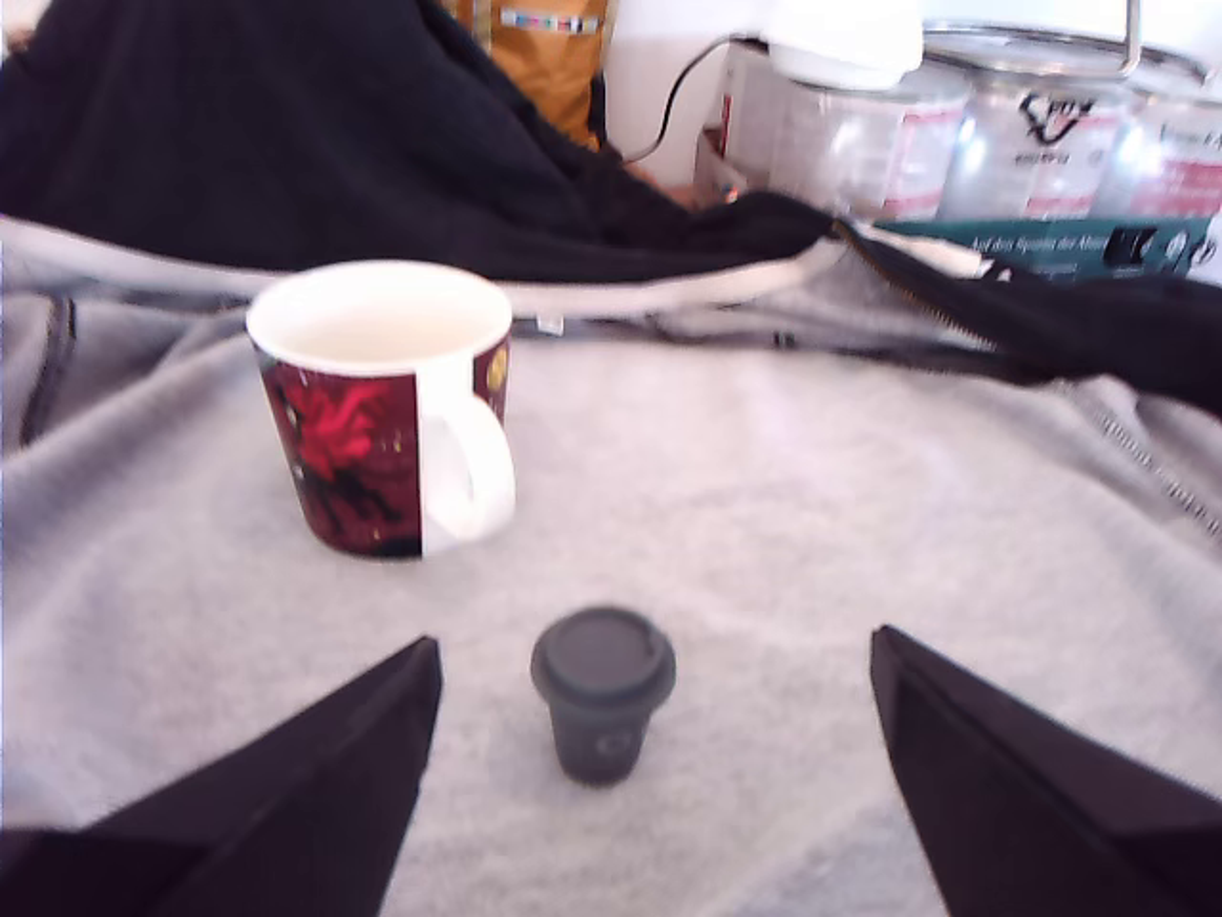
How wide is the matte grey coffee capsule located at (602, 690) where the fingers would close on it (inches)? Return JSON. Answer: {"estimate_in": 1.4}
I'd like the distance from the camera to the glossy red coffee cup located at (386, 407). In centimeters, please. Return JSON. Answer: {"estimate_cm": 24.5}
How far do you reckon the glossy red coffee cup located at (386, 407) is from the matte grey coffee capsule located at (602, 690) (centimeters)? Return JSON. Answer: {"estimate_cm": 10.0}
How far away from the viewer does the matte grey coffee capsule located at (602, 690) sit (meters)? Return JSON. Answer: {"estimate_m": 0.213}
